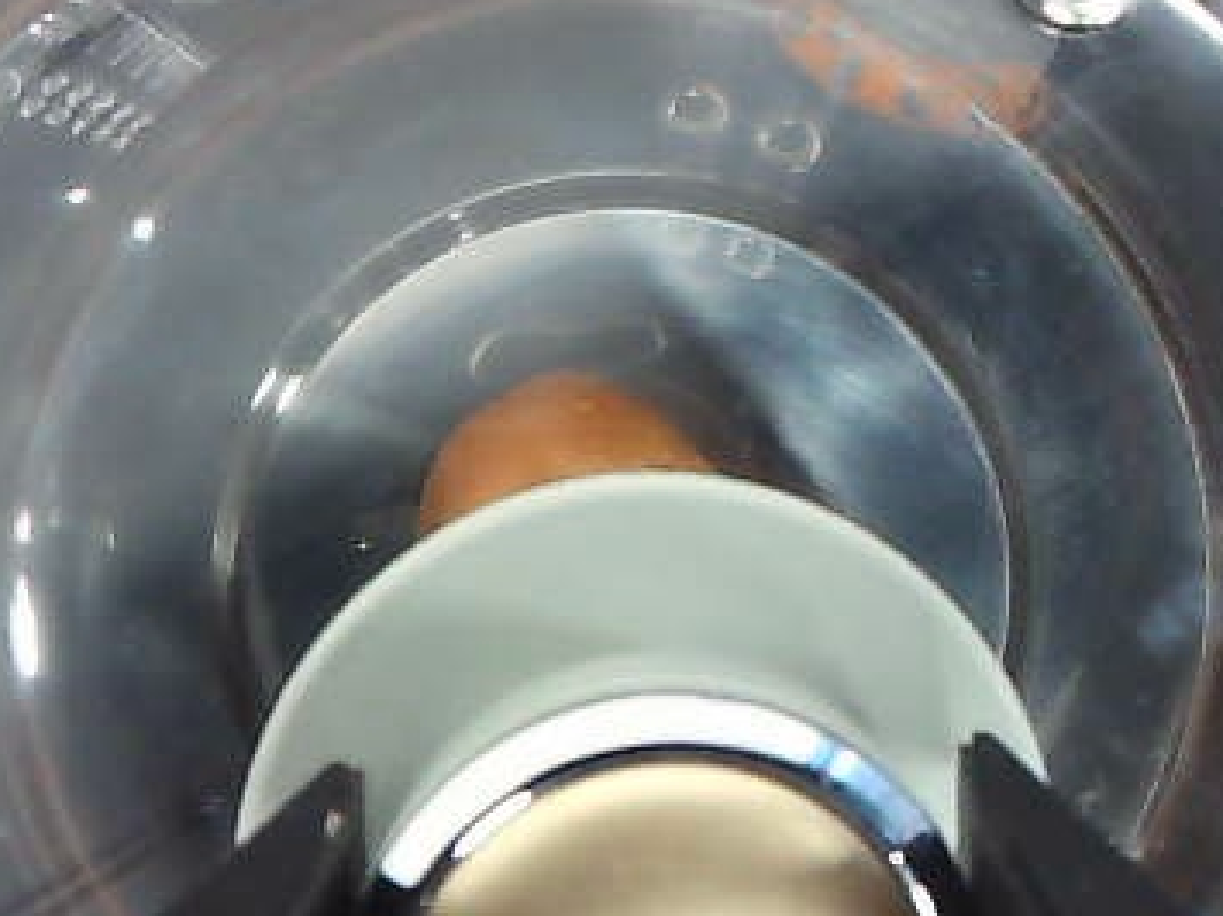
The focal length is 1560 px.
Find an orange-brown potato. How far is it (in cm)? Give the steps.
Location: (559, 425)
Edges: (432, 463), (665, 414)
Size in the image = sqrt((665 - 432)^2 + (463 - 414)^2) = 238 px
Real size ≈ 3.6 cm
Depth = focal length * real size / size in the image = 1560 * 3.6 / 238 = 23.6 cm
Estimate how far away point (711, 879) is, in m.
0.086
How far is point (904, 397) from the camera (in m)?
0.262
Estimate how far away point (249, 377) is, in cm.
25.2
